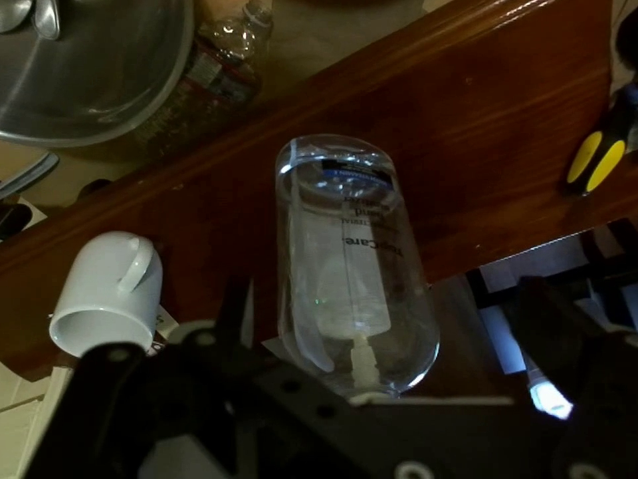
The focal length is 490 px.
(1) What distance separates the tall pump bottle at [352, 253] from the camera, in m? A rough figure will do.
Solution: 0.29
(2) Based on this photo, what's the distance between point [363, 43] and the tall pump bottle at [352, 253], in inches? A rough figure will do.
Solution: 11
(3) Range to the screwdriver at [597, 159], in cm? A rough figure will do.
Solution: 40
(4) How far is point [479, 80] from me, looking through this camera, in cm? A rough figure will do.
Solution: 36
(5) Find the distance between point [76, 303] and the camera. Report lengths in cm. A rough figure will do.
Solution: 37
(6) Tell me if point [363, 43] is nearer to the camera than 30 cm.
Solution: no
